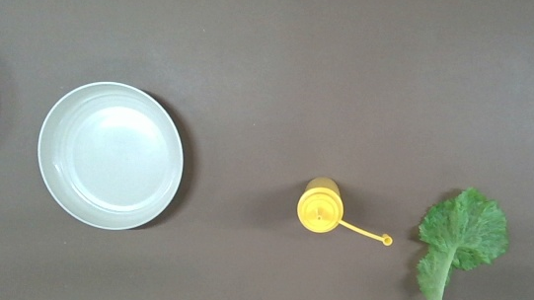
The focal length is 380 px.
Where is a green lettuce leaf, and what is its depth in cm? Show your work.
Pixel: (461, 236)
Opposite edges: (417, 275), (497, 204)
Apparent size = √((497 − 417)² + (275 − 204)²) = 107 px
True size ≈ 14.5 cm
Distance from the camera = focal length × true size / apparent size = 380 × 14.5 / 107 = 51.5 cm
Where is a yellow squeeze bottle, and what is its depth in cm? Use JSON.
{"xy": [320, 205], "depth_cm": 38.0}
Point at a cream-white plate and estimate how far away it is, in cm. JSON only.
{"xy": [112, 155], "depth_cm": 52.8}
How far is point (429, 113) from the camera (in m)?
0.515
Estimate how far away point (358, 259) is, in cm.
54.2
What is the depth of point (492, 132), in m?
0.516
